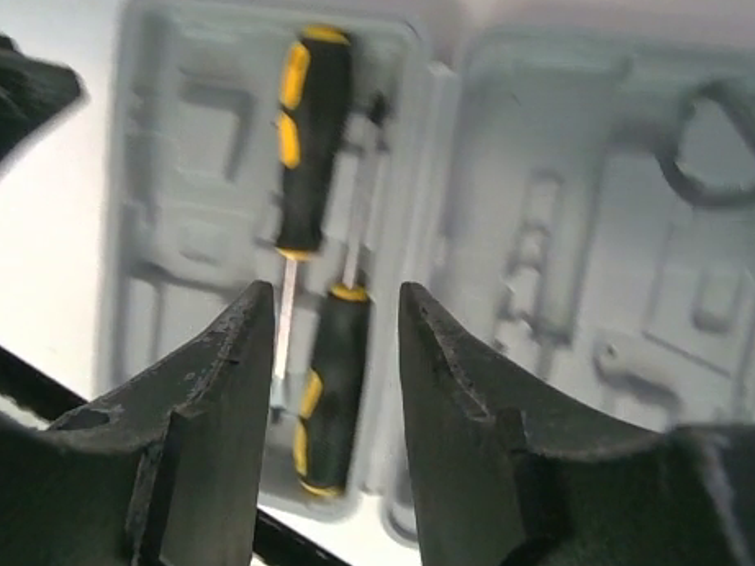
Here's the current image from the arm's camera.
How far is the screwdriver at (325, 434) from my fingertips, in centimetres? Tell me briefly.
approx 11.7cm
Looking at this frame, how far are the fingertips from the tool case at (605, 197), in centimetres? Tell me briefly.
About 12.0cm.
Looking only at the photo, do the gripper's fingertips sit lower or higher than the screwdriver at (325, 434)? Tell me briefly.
In the photo, the gripper's fingertips appear higher than the screwdriver at (325, 434).
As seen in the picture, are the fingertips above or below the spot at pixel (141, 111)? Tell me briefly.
In the picture, the fingertips are below the spot at pixel (141, 111).
